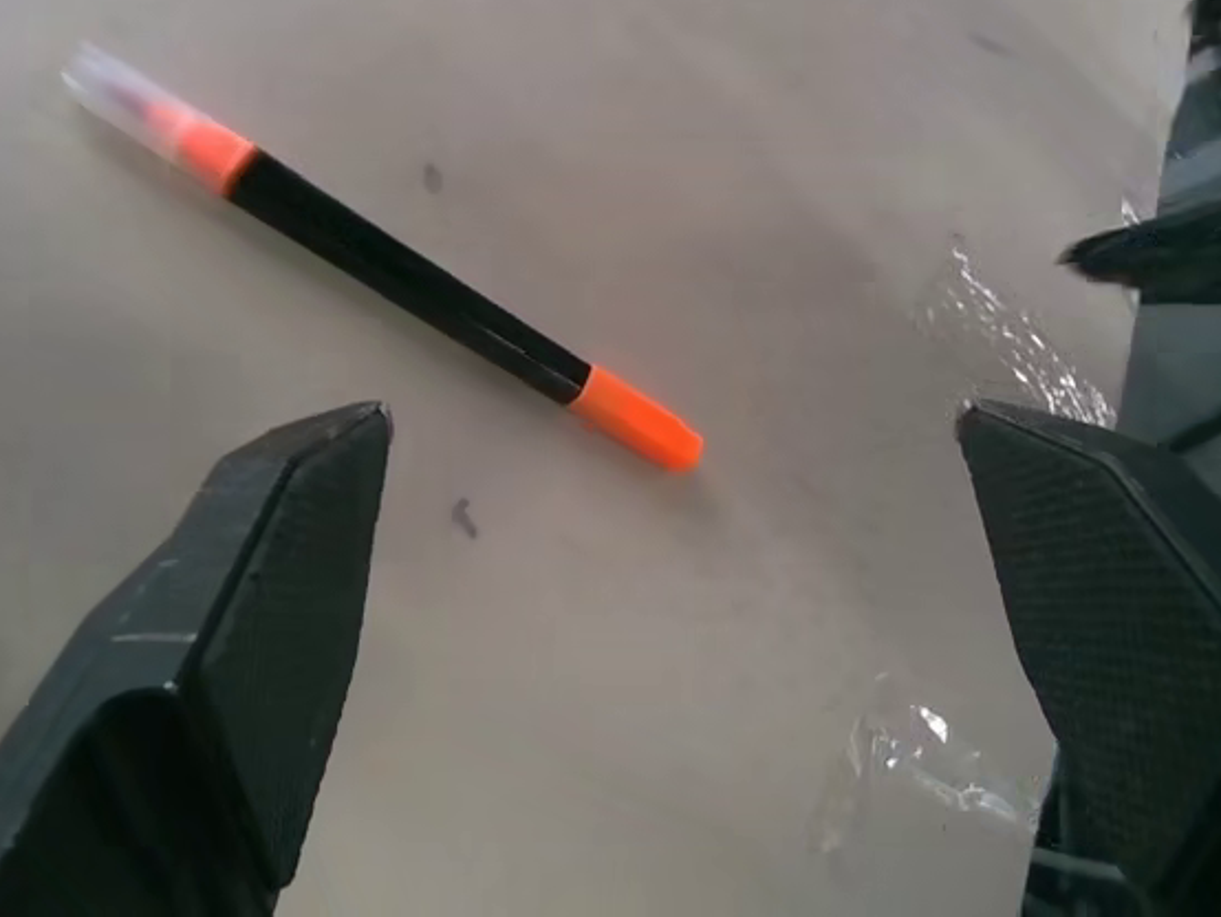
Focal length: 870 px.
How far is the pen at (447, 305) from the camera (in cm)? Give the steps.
Real size ≈ 14.0 cm
Opposite edges: (71, 64), (696, 464)
Apparent size = √((696 − 71)² + (464 − 64)²) = 742 px
Depth = focal length × real size ÷ apparent size = 870 × 14.0 ÷ 742 = 16.4 cm
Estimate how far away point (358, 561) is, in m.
0.088
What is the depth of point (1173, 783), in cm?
6.4
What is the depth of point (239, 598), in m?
0.062
